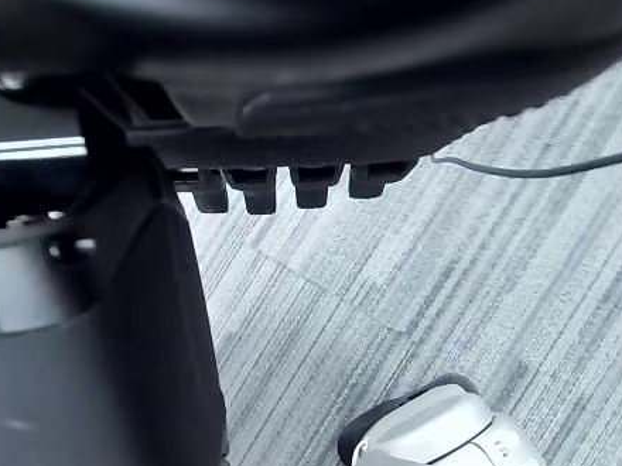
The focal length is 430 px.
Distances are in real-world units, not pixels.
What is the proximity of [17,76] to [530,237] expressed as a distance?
0.66 m

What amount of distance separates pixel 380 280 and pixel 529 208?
22.2cm

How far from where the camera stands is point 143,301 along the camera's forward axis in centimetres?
5.9

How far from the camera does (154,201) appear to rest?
6.7 cm

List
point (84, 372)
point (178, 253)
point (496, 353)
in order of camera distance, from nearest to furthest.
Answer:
1. point (84, 372)
2. point (178, 253)
3. point (496, 353)

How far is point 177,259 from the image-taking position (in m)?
0.07

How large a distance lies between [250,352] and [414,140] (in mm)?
636

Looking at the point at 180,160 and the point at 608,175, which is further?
the point at 608,175

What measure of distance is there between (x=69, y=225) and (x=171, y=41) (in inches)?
0.95

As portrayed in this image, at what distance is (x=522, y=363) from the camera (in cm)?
57.2

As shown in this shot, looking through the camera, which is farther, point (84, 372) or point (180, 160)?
point (180, 160)

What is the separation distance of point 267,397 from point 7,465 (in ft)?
2.04

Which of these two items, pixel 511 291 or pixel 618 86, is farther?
pixel 618 86

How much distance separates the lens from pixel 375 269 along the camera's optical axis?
66.3 cm

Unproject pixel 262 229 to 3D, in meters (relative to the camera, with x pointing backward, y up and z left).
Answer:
(-0.741, 0.005, 0.084)

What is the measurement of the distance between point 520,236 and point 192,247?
0.63 m

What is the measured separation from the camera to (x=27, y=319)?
0.154 ft

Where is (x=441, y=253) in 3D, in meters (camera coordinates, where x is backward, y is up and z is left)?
(-0.646, -0.032, -0.188)

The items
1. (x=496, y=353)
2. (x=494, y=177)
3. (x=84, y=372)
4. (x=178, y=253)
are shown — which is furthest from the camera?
(x=494, y=177)

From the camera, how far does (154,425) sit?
6.0cm

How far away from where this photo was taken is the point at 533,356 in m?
0.57

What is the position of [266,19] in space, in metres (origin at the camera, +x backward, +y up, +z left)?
(-0.050, 0.023, 0.005)

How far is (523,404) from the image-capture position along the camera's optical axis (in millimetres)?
554
